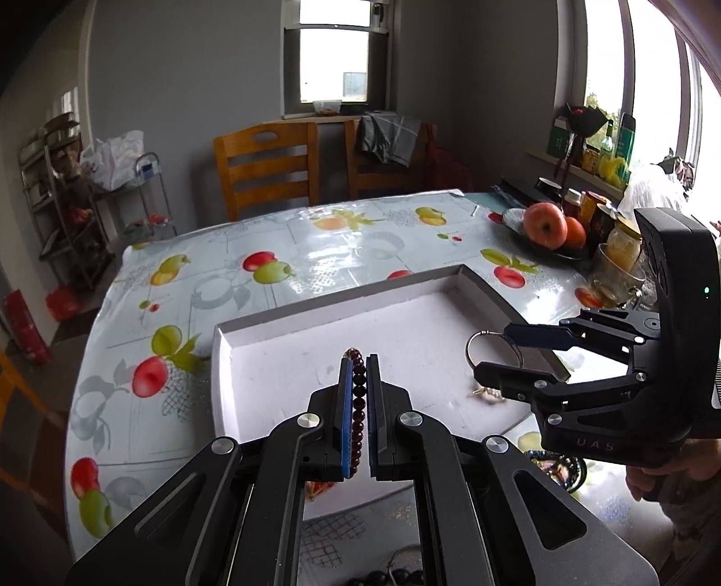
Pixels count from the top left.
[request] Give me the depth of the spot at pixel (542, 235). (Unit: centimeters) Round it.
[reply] 41 cm
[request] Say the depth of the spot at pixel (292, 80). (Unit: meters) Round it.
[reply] 0.96 m
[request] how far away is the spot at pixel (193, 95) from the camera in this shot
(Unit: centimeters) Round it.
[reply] 77 cm
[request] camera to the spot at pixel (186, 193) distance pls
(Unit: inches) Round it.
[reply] 40 in
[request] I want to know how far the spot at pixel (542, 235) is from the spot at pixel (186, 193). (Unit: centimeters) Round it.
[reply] 132 cm
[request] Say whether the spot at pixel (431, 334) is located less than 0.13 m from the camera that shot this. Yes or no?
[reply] no
